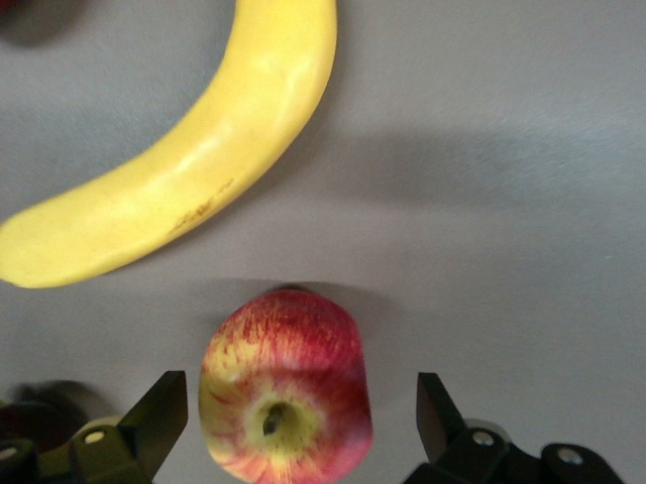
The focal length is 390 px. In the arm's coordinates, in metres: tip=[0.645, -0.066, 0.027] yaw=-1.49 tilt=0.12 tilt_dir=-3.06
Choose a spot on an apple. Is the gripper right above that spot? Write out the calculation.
Apple: at (286, 405)
Spot straight below the gripper: (301, 394)
Offset right in the picture ≈ -0.003 m
Offset up in the picture ≈ 0.013 m (measured in the arm's xy plane; from this camera angle, the point appears below the landing spot)
Picture right, in the arm's axes = (cos(yaw), sin(yaw)) = (cos(-1.49), sin(-1.49)) = (0.081, -0.997)
Picture up, in the arm's axes = (-sin(yaw), cos(yaw)) = (0.997, 0.081)
Move = offset right · picture right + offset up · picture up = -0.003 · (0.081, -0.997) + 0.013 · (0.997, 0.081) = (0.013, 0.004) m
Target = tip + move = (0.645, -0.066) + (0.013, 0.004) = (0.658, -0.062) m
Distance to move = √(0.013² + 0.004²) = 0.014 m
Lined up (within 0.02 m)? 0.014 < 0.02, so yes
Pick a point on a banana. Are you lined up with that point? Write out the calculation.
Banana: at (82, 234)
Spot straight below the gripper: (301, 394)
Offset right in the picture ≈ -0.080 m
Offset up in the picture ≈ 0.071 m
Picture right, in the arm's axes = (cos(yaw), sin(yaw)) = (cos(-1.49), sin(-1.49)) = (0.081, -0.997)
Picture up, in the arm's axes = (-sin(yaw), cos(yaw)) = (0.997, 0.081)
Move = offset right · picture right + offset up · picture up = -0.080 · (0.081, -0.997) + 0.071 · (0.997, 0.081) = (0.064, 0.086) m
Target = tip + move = (0.645, -0.066) + (0.064, 0.086) = (0.709, 0.020) m
Distance to move = √(0.064² + 0.086²) = 0.107 m
Lined up (within 0.02 m)? 0.107 ≥ 0.02, so no
